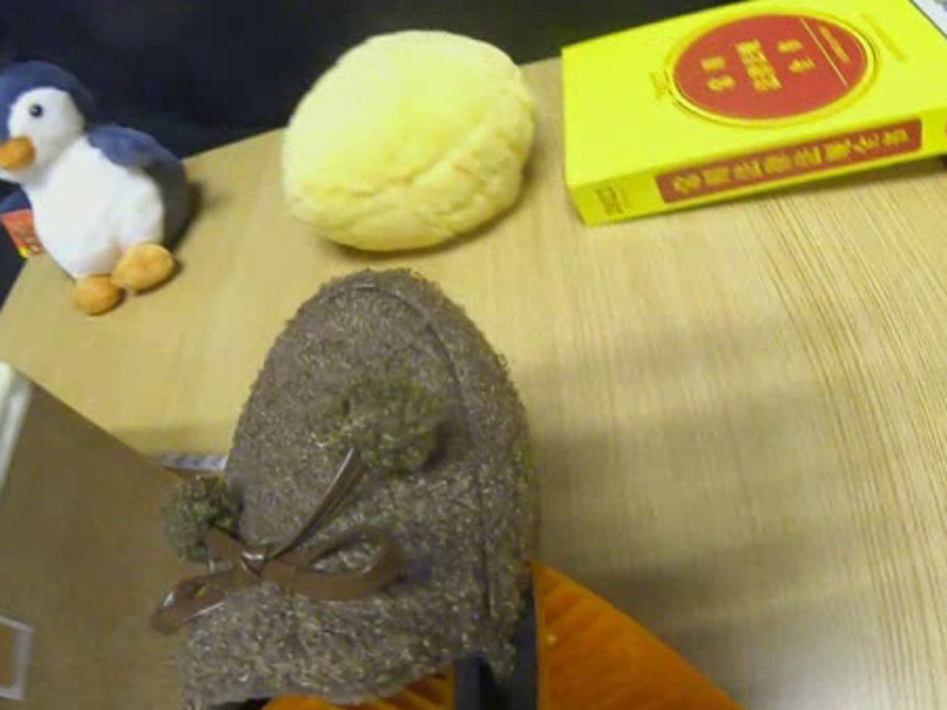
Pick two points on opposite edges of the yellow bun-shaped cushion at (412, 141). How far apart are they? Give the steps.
Real span ≈ 15.9 cm
Endpoints: (281, 141), (535, 141)
Span in the image = 535 - 281 = 254 px
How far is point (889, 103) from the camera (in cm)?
34.3
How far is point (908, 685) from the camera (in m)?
0.206
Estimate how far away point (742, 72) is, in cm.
41.2
